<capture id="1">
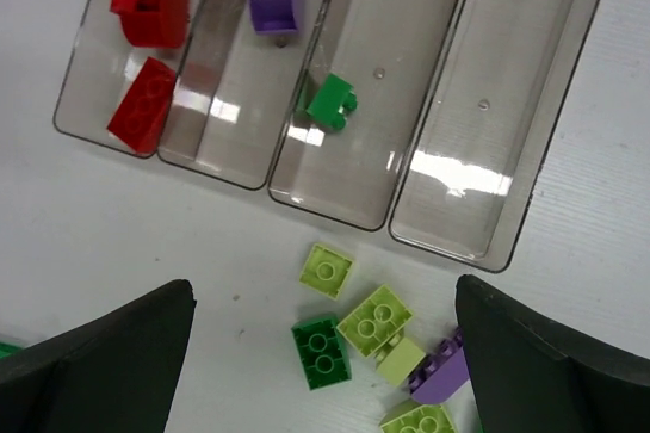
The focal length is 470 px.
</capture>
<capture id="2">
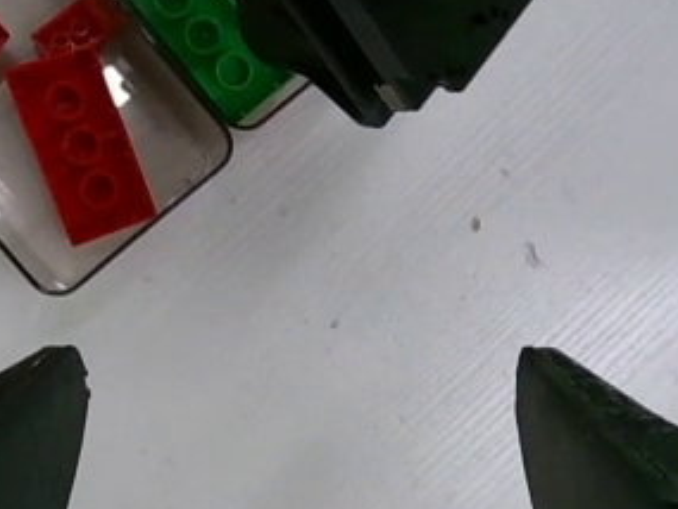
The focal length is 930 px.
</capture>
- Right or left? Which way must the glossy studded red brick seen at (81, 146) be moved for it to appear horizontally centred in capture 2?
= right
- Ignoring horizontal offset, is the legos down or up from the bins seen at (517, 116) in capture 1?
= down
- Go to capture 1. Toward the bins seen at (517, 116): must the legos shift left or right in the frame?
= right
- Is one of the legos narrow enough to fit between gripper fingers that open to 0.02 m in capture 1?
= No
